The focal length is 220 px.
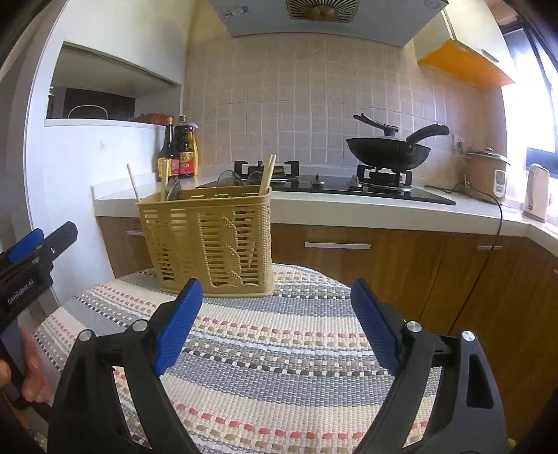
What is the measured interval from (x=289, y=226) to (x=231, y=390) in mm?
331

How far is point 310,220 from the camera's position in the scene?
42.4cm

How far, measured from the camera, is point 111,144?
0.52 meters

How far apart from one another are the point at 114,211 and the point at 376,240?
684mm

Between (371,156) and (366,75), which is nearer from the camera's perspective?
(371,156)

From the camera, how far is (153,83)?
748mm

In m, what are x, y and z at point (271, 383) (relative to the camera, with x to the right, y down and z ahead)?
(-0.006, 0.149, 0.166)

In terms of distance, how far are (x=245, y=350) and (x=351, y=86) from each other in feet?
3.53

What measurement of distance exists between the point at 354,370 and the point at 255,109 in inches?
40.64

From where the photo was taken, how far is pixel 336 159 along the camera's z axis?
941 millimetres

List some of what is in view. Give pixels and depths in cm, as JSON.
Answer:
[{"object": "yellow basket", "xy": [209, 240], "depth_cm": 26.4}]

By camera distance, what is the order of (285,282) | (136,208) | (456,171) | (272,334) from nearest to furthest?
(272,334) < (285,282) < (136,208) < (456,171)

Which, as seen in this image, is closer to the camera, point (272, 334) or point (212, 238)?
point (272, 334)

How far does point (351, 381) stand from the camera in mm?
161

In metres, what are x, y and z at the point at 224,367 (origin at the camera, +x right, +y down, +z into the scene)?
(-0.055, 0.144, 0.182)

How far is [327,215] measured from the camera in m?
0.42

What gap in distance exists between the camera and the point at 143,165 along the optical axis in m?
0.72

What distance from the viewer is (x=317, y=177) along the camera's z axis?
0.53m
